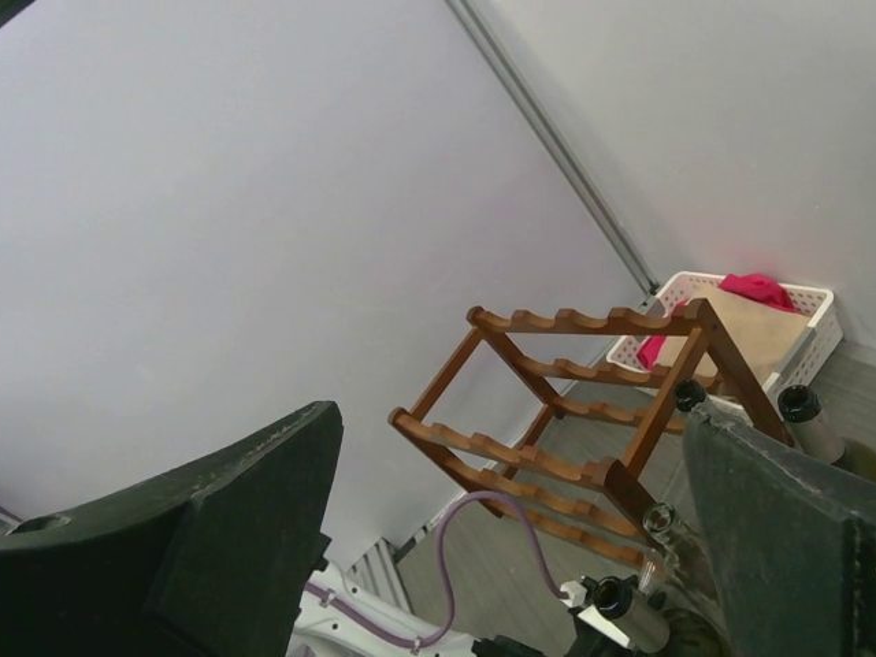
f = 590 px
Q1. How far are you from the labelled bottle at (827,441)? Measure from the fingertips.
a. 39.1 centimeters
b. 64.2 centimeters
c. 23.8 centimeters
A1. a

